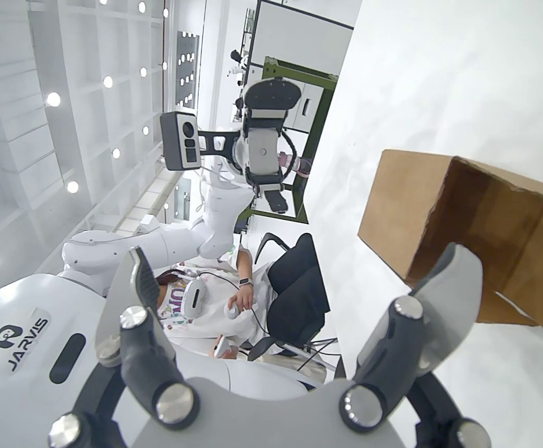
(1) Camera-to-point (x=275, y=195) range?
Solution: Approximately 299 mm.
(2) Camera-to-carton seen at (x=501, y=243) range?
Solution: Approximately 162 mm.
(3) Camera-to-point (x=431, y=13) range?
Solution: Approximately 269 mm.
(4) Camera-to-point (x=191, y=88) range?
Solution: Approximately 6045 mm.
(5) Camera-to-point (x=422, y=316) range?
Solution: Approximately 70 mm.
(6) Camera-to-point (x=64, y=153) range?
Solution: Approximately 4465 mm.
